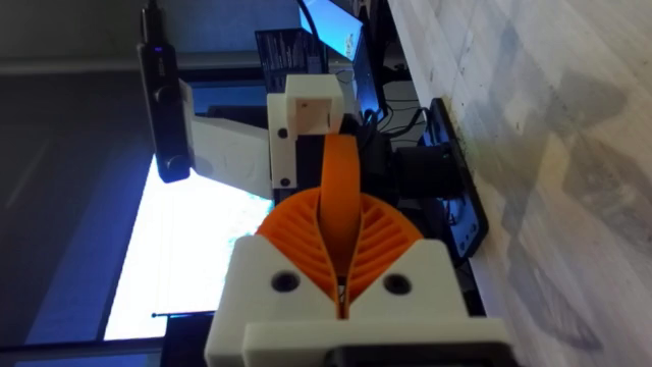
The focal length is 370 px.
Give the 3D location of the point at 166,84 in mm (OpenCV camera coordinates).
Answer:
(-137, -79, 311)

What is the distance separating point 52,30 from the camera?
333.6 cm

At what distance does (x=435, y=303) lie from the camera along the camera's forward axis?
110 mm

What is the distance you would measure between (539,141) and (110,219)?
2.975m

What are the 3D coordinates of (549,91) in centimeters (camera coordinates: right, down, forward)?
(15.7, -6.2, 26.6)

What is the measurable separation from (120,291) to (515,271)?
2553 mm

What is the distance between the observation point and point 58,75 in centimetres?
363.7

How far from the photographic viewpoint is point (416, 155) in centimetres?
43.6

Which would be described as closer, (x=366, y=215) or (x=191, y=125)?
(x=366, y=215)

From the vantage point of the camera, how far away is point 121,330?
2166 mm

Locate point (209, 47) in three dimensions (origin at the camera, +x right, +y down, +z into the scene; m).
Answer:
(-1.201, -1.300, 3.697)

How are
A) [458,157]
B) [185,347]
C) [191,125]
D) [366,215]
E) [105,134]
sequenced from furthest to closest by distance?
[105,134], [185,347], [458,157], [191,125], [366,215]

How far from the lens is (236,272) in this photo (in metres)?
0.118

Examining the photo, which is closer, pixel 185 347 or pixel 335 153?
pixel 335 153

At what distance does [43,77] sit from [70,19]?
741 millimetres

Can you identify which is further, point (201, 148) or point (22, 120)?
point (22, 120)

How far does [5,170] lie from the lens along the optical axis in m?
2.904

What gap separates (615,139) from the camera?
209mm

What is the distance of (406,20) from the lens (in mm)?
663

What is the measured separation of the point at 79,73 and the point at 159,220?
2111 millimetres

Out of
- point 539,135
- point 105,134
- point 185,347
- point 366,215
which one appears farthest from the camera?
point 105,134

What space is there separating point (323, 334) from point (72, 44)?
170.42 inches

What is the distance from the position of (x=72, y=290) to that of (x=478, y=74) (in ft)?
9.037
